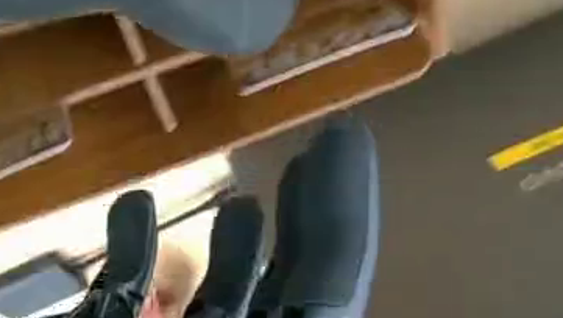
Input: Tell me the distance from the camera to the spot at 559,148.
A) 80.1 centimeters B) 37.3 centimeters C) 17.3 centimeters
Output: B
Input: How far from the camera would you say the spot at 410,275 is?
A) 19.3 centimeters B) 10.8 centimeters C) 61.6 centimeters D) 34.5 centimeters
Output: D
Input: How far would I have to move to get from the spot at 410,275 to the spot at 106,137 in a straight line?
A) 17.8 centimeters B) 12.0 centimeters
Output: A
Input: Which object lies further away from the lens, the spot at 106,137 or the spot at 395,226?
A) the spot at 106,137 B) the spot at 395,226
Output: B
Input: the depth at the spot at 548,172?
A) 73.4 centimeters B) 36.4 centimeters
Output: B
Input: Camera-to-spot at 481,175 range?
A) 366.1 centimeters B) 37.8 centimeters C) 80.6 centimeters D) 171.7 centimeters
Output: B
